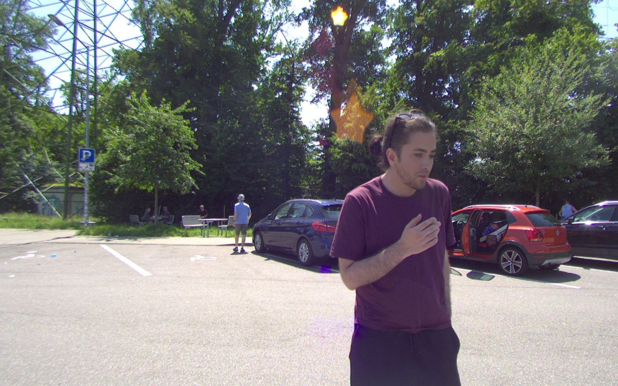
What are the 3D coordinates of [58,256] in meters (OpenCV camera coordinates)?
(-6.73, 1.66, 10.67)

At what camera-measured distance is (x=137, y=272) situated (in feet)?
26.7

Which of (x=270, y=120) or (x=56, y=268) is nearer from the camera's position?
(x=56, y=268)

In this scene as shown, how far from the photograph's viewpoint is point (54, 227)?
2039 cm

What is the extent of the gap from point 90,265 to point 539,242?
986cm

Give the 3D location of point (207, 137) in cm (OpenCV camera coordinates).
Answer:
(-729, -383, 2829)

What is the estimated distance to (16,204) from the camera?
47186mm

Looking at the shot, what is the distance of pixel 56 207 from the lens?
3775 cm

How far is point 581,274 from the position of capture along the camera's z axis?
26.3ft

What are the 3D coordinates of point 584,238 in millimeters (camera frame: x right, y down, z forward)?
(6803, 1087, 9380)

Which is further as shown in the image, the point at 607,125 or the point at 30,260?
the point at 607,125

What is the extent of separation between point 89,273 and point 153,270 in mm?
1215

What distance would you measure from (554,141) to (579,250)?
25.9 ft

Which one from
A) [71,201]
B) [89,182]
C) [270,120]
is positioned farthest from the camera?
[71,201]

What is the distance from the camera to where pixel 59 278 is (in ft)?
25.0

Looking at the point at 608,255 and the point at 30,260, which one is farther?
the point at 30,260

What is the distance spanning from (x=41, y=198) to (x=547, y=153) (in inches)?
1700

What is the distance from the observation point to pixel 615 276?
7.78 metres

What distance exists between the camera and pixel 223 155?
26395mm

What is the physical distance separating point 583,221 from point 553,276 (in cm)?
255

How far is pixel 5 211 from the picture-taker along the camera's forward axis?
4452cm

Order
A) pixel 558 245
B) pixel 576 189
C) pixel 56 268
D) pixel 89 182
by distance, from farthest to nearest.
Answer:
pixel 89 182
pixel 576 189
pixel 56 268
pixel 558 245

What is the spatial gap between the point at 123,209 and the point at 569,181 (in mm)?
30822
